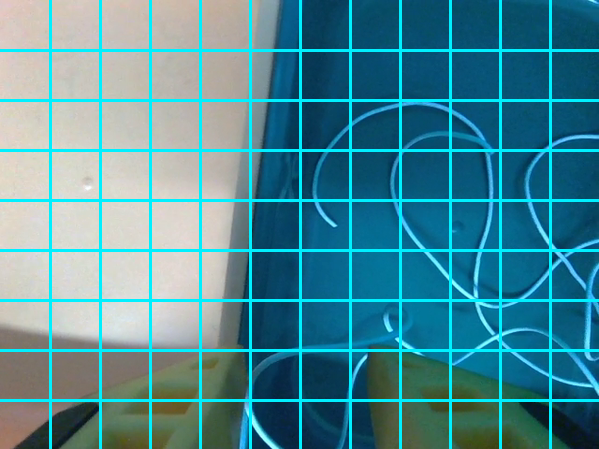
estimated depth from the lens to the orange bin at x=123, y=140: 16.3 centimeters
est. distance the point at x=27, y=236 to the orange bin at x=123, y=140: 6.2 centimeters
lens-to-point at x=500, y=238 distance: 16.4 centimeters
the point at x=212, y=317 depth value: 16.4 centimeters
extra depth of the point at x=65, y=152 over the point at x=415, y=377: 9.1 centimeters
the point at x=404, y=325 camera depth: 16.5 centimeters
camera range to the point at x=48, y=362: 16.6 centimeters
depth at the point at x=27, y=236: 16.4 centimeters
